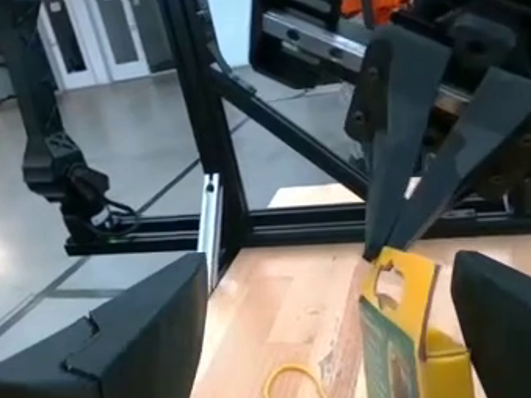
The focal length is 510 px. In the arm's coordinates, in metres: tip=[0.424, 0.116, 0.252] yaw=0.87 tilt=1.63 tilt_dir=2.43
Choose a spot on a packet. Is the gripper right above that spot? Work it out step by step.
Packet: at (403, 362)
Spot straight below the gripper: below the image
Offset right in the image ~ 0.012 m
Offset up in the image ~ -0.005 m, ignoring height (the point only appears above the landing spot because of the viewpoint)
Image right, in the arm's axes = (cos(yaw), sin(yaw)) = (cos(0.87), sin(0.87)) = (0.645, 0.764)
Image up, in the arm's axes = (-sin(yaw), cos(yaw)) = (-0.764, 0.645)
Move = offset right * image right + offset up * image up = 0.012 * (0.645, 0.764) + (-0.005) * (-0.764, 0.645) = (0.012, 0.006) m
Goal = tip + move = (0.424, 0.116) + (0.012, 0.006) = (0.436, 0.122) m
Distance to move = sqrt(0.012**2 + 0.006**2) = 0.013 m
Lined up (within 0.02 m)? 0.013 < 0.02, so yes
